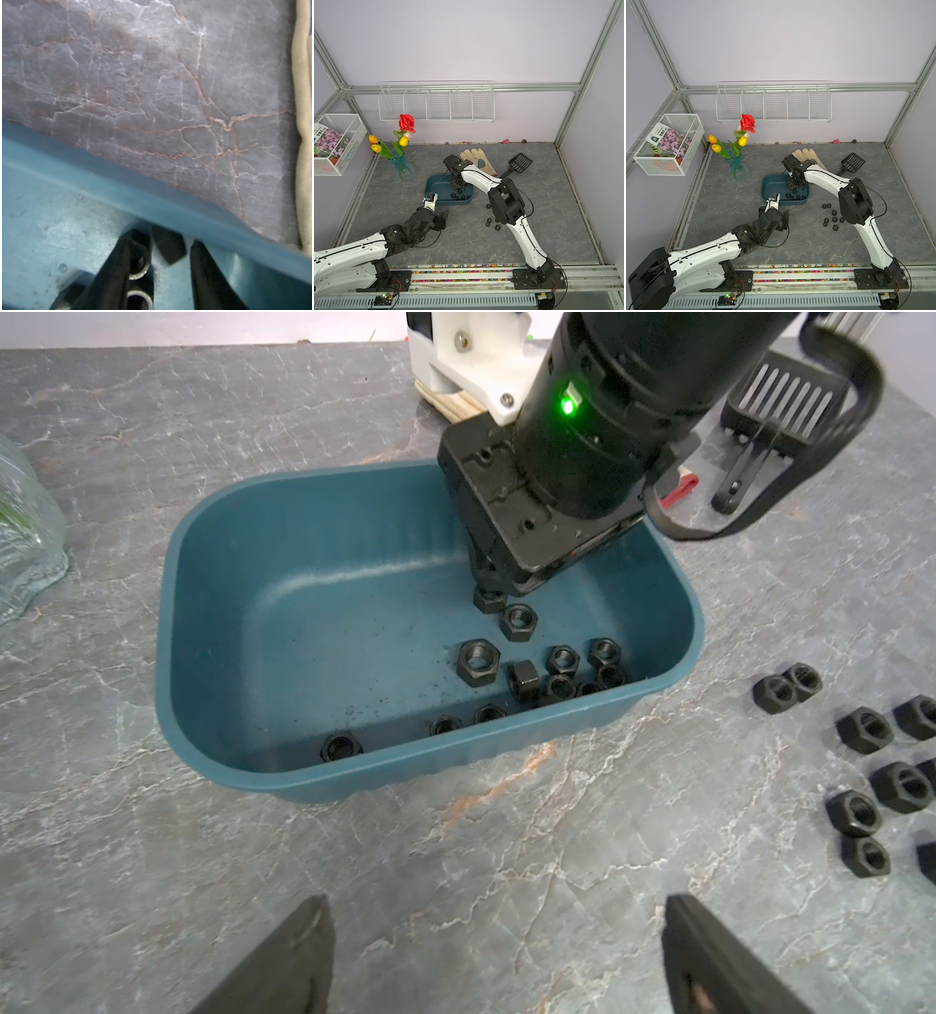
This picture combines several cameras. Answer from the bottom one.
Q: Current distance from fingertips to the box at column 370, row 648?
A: About 18.6 centimeters.
